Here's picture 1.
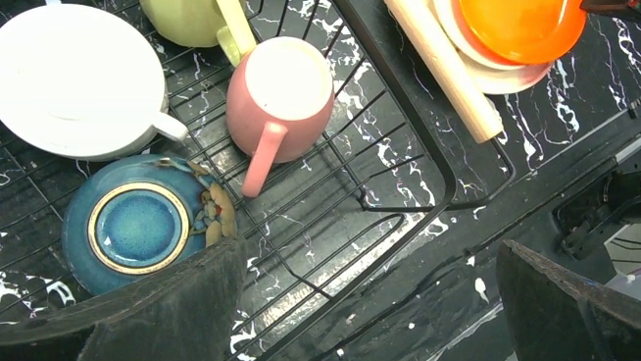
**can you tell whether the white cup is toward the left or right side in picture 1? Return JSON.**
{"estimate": "left"}

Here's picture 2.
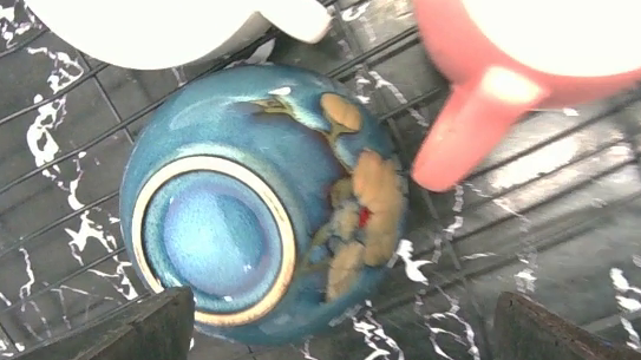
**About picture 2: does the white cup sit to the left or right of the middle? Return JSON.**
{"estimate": "left"}

